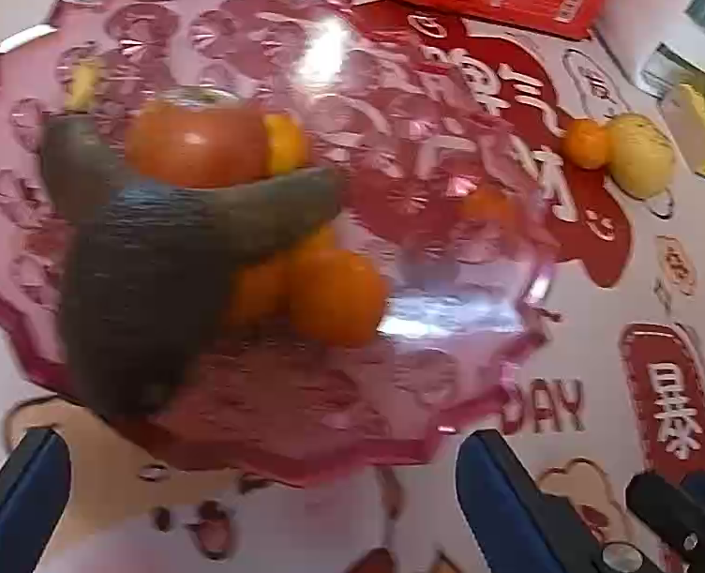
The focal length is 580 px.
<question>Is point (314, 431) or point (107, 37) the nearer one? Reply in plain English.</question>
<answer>I'd say point (314, 431).</answer>
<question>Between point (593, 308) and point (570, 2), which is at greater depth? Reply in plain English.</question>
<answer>The more distant is point (570, 2).</answer>
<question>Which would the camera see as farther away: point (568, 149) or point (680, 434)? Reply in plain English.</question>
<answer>Farther: point (568, 149)</answer>
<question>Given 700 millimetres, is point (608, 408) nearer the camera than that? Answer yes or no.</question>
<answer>yes</answer>
